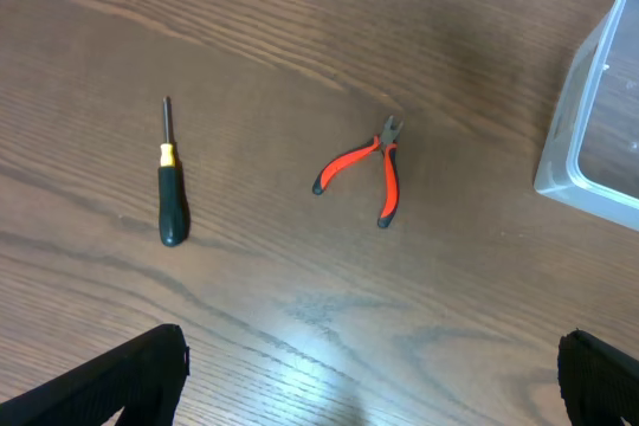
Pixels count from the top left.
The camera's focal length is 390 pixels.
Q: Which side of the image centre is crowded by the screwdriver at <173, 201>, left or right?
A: left
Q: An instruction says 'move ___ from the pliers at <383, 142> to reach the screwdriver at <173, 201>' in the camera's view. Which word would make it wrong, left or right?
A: right
